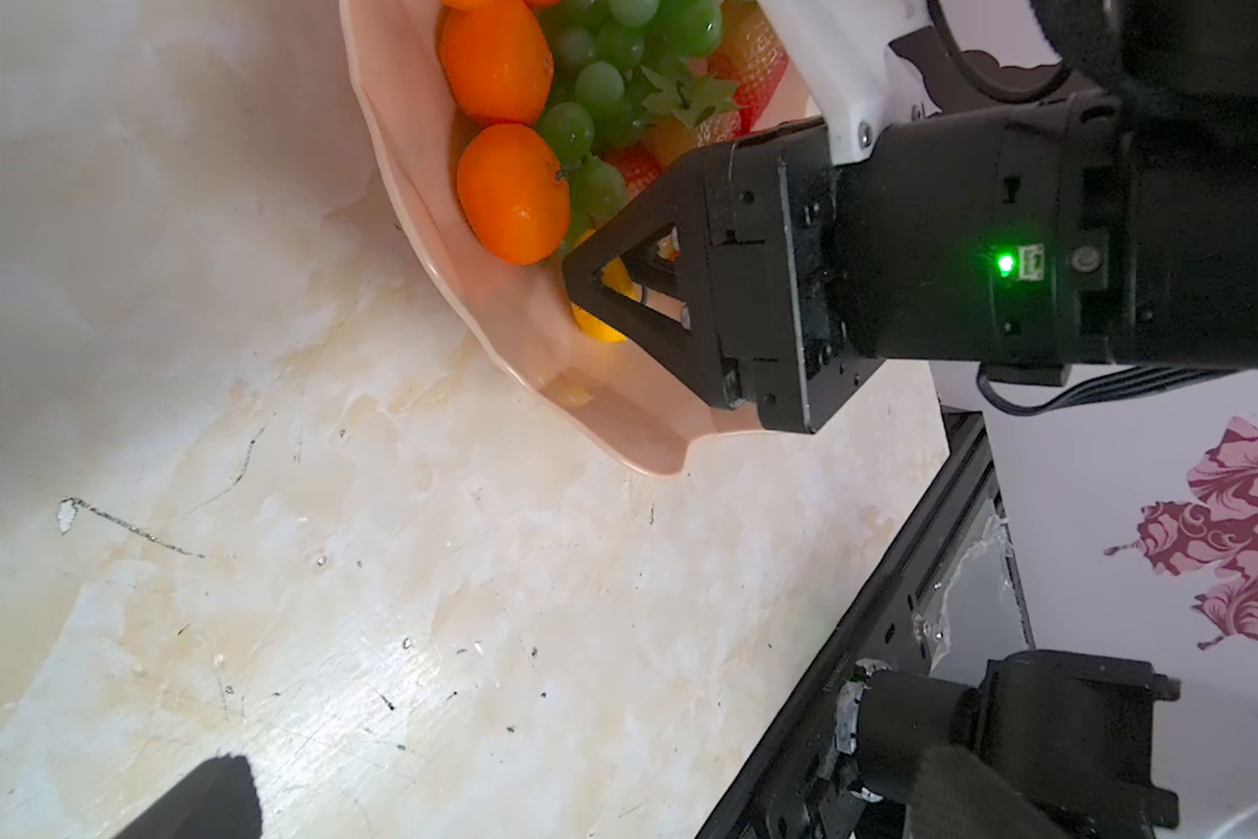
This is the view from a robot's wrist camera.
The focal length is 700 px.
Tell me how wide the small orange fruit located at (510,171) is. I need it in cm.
3.5

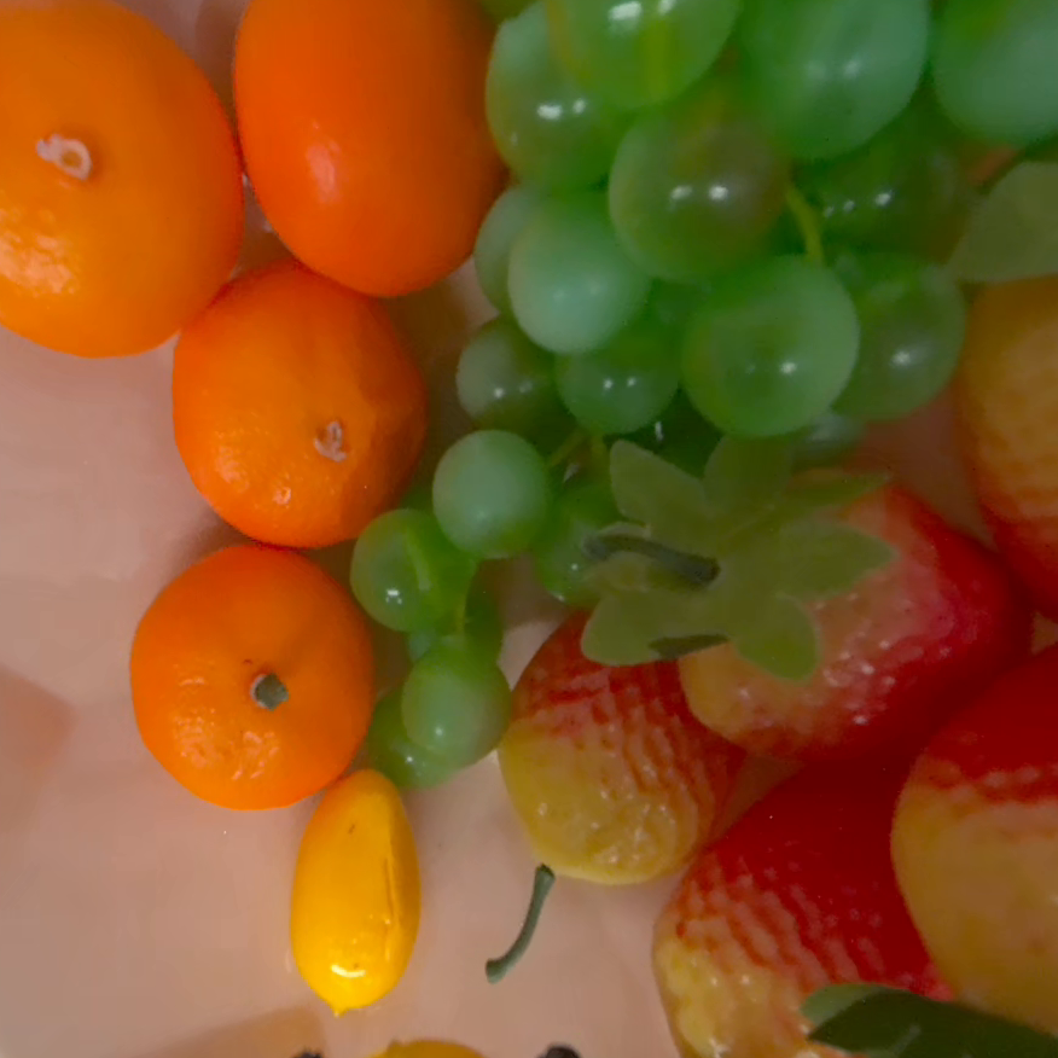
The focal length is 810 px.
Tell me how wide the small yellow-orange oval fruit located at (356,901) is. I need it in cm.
2.2

